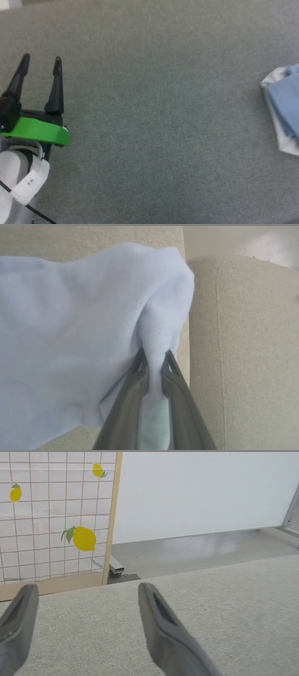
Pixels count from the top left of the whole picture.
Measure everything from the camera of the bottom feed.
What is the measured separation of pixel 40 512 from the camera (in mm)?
682

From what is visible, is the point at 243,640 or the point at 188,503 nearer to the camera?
the point at 243,640

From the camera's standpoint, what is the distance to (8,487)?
1.976ft

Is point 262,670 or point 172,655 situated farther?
point 262,670

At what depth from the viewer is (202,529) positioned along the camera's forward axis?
4.478ft

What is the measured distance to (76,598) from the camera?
29.4cm

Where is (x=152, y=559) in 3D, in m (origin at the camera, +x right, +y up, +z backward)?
(0.010, 0.020, -1.179)

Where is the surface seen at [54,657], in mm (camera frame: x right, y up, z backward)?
(-80, -81, -202)

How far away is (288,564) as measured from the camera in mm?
488

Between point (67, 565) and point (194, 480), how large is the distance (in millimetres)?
689

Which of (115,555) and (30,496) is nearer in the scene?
(30,496)

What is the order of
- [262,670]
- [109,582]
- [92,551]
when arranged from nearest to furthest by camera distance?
1. [262,670]
2. [92,551]
3. [109,582]

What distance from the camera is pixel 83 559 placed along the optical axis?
838mm

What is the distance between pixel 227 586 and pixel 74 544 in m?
0.544

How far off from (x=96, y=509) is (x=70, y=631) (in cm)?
59.7

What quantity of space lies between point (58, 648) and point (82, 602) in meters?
0.081

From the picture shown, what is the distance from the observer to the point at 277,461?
1.414m

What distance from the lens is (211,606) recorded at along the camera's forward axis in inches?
12.79

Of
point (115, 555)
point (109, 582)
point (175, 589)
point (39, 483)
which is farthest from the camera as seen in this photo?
point (115, 555)

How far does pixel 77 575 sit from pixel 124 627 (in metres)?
0.638

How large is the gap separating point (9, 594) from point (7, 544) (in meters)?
0.182

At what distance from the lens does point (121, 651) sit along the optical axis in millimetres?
226

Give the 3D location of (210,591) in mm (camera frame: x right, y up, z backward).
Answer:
(76, -36, -360)
